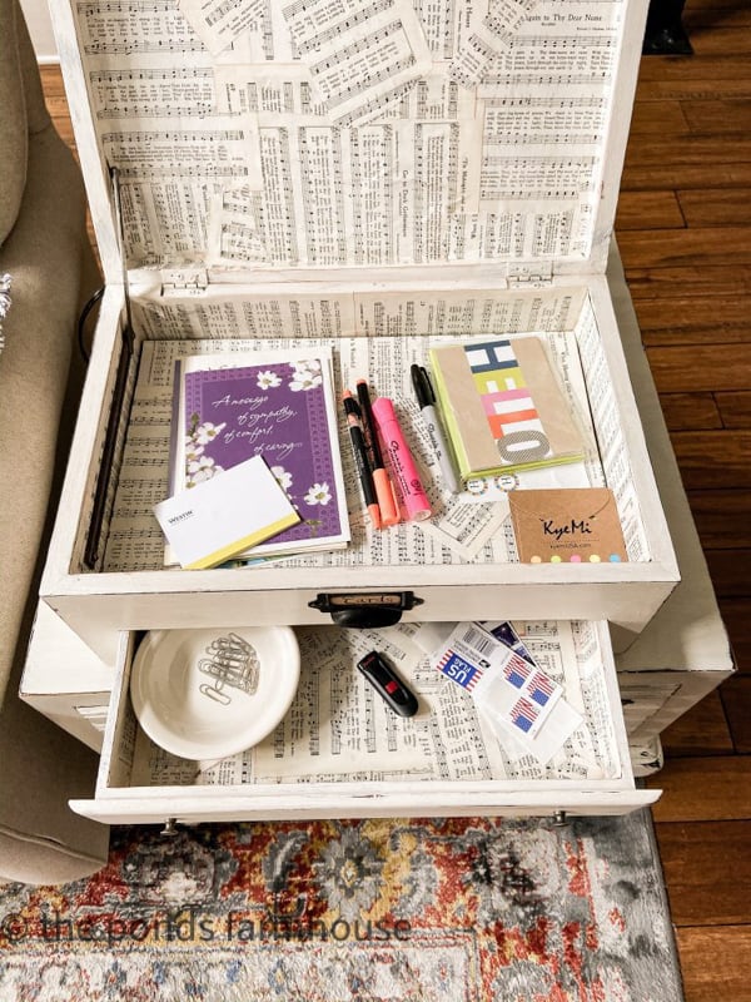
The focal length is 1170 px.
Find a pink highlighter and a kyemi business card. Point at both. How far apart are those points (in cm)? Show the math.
Pink highlighter: at (401, 461), depth ≈ 103.8 cm
Kyemi business card: at (567, 526), depth ≈ 99.0 cm
Gap in the image plane ≈ 15.1 cm
Depth gap = 103.8 - 99.0 = 4.8 cm
Distance = √(gap in the image plane² + depth gap²) = √(15.1² + 4.8²) = 15.8 cm
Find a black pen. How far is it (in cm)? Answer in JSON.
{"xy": [377, 461], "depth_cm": 103.8}
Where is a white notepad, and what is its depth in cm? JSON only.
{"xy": [225, 515], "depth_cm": 99.8}
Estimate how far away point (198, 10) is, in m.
0.973
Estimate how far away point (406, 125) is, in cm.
102.4
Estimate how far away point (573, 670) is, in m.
1.048
